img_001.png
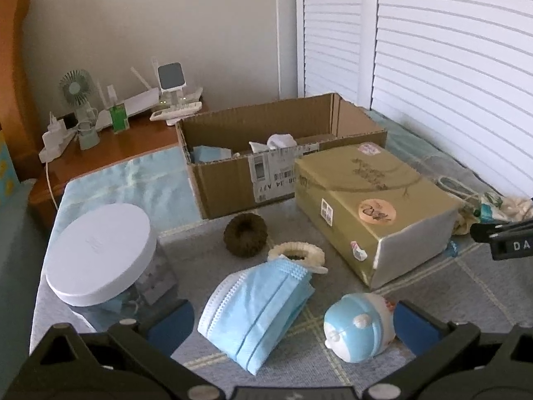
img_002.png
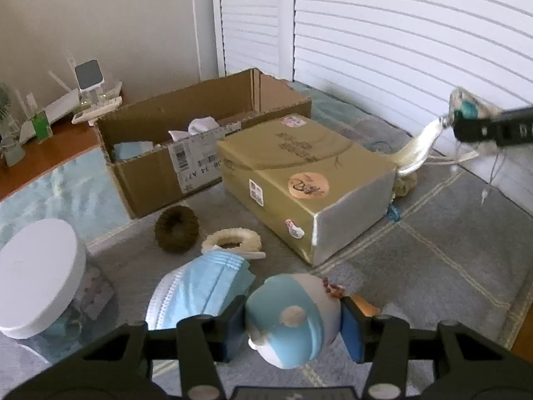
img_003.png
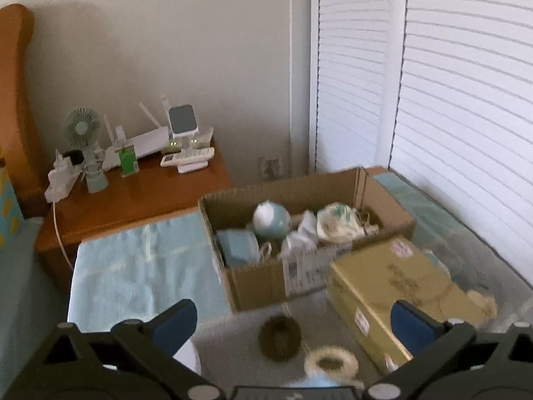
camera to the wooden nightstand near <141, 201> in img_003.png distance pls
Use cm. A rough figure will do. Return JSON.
{"value_cm": 60}

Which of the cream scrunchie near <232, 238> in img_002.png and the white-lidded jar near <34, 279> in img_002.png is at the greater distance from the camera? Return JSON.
{"value": "cream scrunchie"}

